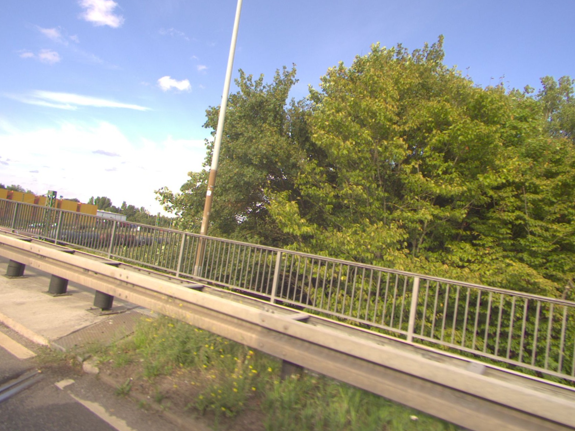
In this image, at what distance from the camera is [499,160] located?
823 cm

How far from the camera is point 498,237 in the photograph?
9649 mm

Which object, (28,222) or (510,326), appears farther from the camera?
(28,222)

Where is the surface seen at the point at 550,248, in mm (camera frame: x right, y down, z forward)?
(6491, 775, 8397)

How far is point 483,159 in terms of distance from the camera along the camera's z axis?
9.55m

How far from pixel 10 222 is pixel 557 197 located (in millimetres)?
15945

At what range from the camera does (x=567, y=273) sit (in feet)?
28.1

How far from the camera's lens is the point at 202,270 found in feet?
25.1

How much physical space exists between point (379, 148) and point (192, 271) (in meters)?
4.99

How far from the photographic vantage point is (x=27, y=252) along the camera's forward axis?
5.26 m

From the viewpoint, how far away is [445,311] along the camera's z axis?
9148 millimetres

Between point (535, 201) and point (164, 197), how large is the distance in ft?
42.1

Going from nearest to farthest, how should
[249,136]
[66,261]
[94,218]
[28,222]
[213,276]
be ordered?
1. [66,261]
2. [213,276]
3. [249,136]
4. [94,218]
5. [28,222]

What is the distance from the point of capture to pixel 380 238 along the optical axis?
25.3ft

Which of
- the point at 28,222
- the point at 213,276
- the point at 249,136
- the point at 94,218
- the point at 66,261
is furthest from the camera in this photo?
the point at 28,222

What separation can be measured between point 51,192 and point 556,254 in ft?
93.4

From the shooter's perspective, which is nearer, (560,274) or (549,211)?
(560,274)

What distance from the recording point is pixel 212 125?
10225 mm

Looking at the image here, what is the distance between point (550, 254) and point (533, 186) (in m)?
1.74

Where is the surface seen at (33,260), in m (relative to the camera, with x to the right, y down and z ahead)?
(-3.38, 0.58, 4.96)

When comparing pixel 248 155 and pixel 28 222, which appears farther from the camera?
pixel 28 222

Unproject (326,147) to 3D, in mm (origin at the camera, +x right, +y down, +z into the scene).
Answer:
(874, -1465, 8011)

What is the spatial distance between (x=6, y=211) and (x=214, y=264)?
8312mm
